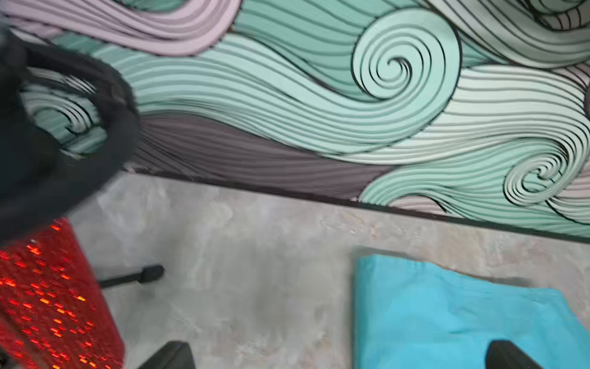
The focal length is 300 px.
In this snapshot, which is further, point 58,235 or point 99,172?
point 58,235

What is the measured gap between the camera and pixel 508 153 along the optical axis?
0.41 m

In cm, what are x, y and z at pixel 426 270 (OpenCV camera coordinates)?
(15.7, 9.5, 34.4)

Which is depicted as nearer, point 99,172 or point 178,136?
point 99,172

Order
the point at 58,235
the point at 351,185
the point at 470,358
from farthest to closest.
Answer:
the point at 351,185, the point at 470,358, the point at 58,235

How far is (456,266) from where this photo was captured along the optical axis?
39.3cm

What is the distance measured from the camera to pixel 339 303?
33.7cm

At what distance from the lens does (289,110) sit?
0.40 meters

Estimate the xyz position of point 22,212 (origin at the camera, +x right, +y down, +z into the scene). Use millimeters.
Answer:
(-68, 6, 89)

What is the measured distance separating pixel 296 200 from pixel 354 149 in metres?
0.11

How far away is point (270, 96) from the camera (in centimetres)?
39.3

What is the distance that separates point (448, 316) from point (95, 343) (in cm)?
30.3

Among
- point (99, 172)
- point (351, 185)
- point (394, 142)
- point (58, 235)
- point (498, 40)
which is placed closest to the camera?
point (99, 172)

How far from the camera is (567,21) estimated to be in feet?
0.99

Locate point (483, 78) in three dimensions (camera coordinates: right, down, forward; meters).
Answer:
(0.237, -0.124, 0.350)

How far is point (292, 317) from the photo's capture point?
0.32 metres

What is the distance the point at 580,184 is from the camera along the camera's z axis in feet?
1.40

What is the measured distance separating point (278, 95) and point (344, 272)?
0.726 ft

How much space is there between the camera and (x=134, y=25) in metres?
0.36

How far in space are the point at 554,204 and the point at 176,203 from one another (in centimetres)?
58.2

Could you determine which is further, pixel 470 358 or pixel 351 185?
pixel 351 185

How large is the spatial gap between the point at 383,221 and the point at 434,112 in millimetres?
159

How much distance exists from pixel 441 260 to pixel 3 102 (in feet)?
1.41
